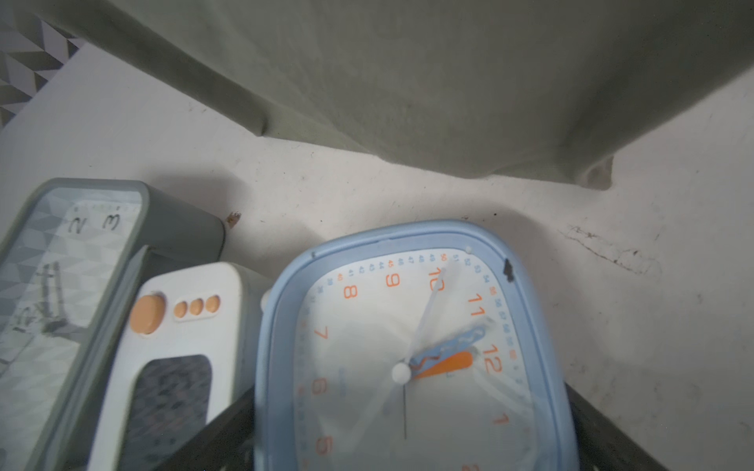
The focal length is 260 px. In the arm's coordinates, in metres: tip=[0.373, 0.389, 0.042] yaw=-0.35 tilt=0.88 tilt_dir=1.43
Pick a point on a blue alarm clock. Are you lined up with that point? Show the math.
Blue alarm clock: pixel (407, 346)
Spot straight below the gripper: (388, 391)
Gap right in the picture ≈ 0.008 m
Gap up in the picture ≈ 0.015 m
Picture right, in the arm's axes = (cos(yaw), sin(yaw)) = (cos(-0.35), sin(-0.35)) = (0.939, -0.343)
Picture up, in the arm's axes = (-sin(yaw), cos(yaw)) = (0.343, 0.939)
Move = gap right * picture right + gap up * picture up = 0.008 * (0.939, -0.343) + 0.015 * (0.343, 0.939) = (0.013, 0.011) m
Target = tip + move = (0.373, 0.389) + (0.013, 0.011) = (0.386, 0.400) m
Distance to move = sqrt(0.013^2 + 0.011^2) = 0.017 m
Lined up (within 0.02 m)? 0.017 < 0.02, so yes
